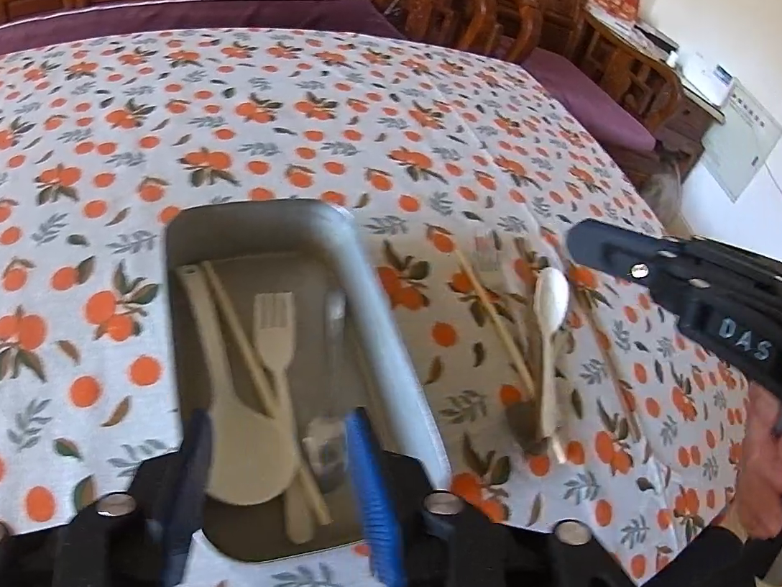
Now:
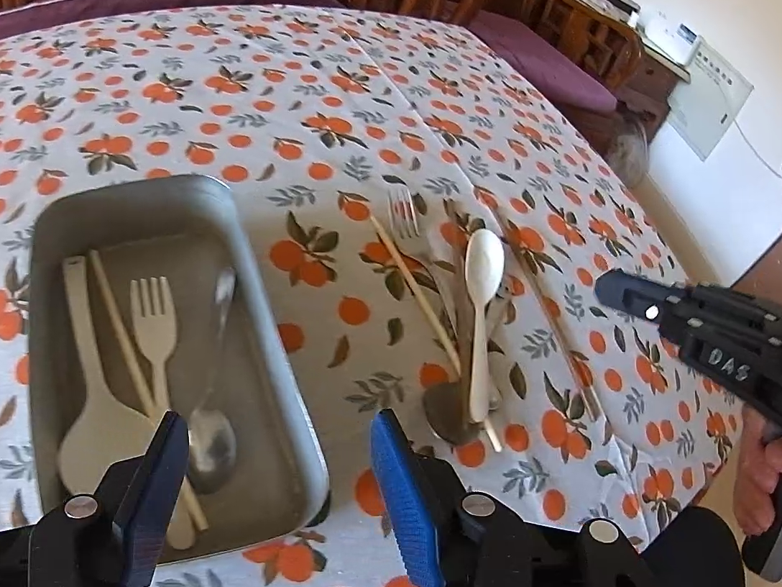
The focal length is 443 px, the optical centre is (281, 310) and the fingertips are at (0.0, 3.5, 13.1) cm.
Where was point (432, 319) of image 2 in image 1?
[509, 345]
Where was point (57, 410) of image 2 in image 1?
[180, 412]
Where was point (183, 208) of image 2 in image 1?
[297, 230]
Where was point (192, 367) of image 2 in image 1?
[306, 377]
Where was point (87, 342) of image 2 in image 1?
[215, 349]
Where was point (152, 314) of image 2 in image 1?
[272, 326]
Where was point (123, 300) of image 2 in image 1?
[245, 311]
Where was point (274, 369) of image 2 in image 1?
[390, 383]
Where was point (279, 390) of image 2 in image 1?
[393, 402]
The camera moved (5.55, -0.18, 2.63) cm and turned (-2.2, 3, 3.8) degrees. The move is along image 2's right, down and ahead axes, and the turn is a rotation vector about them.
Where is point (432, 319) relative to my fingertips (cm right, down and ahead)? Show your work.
Match in image 1: (509, 345)
Lens distortion: too large to triangulate
Estimated depth ≈ 28.2 cm
Right of the camera ≈ 10.0 cm
Down from the camera ≈ 0.6 cm
Offset = (right, down, depth) − fingertips = (10.0, 0.6, 28.2) − (0.0, 3.5, 13.1) = (10.0, -2.9, 15.1) cm
Between the fingers? no
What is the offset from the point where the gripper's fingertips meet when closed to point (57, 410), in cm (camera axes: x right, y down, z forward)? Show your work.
Match in image 1: (180, 412)
Lens distortion: too large to triangulate
Estimated depth ≈ 20.4 cm
Right of the camera ≈ -11.6 cm
Down from the camera ≈ 5.2 cm
Offset = (right, down, depth) − fingertips = (-11.6, 5.2, 20.4) − (0.0, 3.5, 13.1) = (-11.6, 1.7, 7.3) cm
Between the fingers? no
